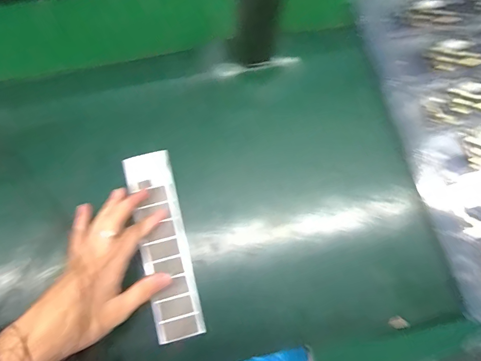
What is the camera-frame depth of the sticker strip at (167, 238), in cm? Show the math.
Edge pixels: (145, 153), (183, 338)
Physical size across the view ~ 21.9 cm
Size in the image = sqrt((183 - 145)**2 + (338 - 153)**2) = 189 px
Focal length ~ 340 px
Depth = focal length * physical size / size in the image = 340 * 21.9 / 189 = 39.4 cm
